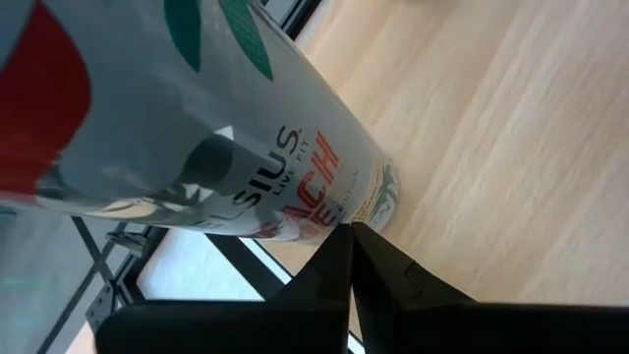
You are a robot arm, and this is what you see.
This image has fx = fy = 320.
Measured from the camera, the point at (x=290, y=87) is 7.8 cm away.
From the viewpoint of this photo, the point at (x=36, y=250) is 210.1 cm away.
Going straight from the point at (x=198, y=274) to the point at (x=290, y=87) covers 36.8 cm.
